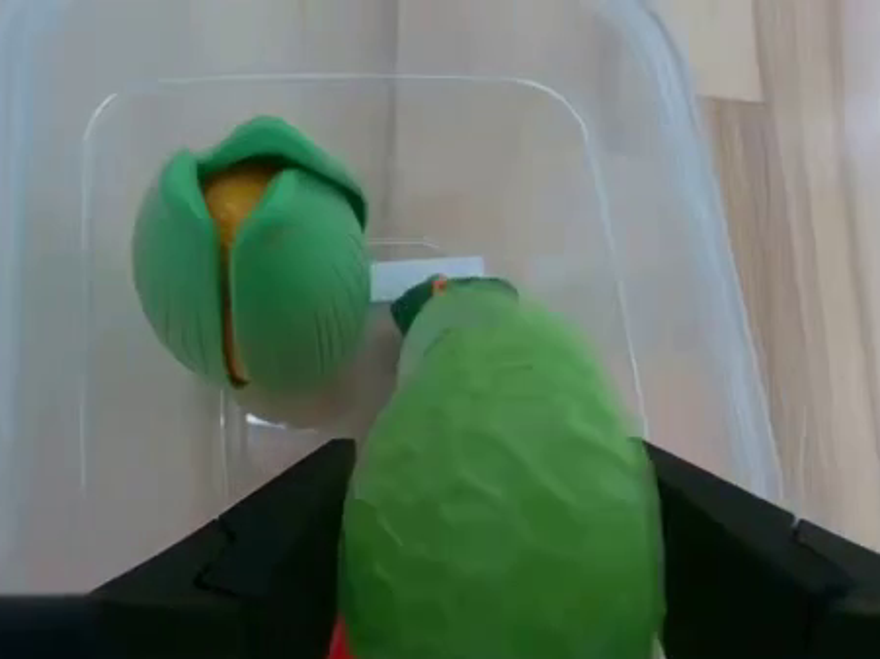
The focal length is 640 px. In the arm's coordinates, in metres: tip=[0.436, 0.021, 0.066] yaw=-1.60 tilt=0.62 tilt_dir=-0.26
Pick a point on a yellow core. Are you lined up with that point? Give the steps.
Yellow core: pixel (233, 197)
Spot straight below the gripper: (495, 463)
Error right in the image ≈ -0.044 m
Error up in the image ≈ 0.039 m
Image right, in the arm's axes = (cos(yaw), sin(yaw)) = (cos(-1.60), sin(-1.60)) = (-0.029, -1.000)
Image up, in the arm's axes = (-sin(yaw), cos(yaw)) = (1.000, -0.029)
Move = error right · image right + error up · image up = -0.044 · (-0.029, -1.000) + 0.039 · (1.000, -0.029) = (0.040, 0.043) m
Target = tip + move = (0.436, 0.021) + (0.040, 0.043) = (0.476, 0.064) m
Distance to move = √(0.040² + 0.043²) = 0.059 m
Lined up (within 0.02 m)? 0.059 ≥ 0.02, so no
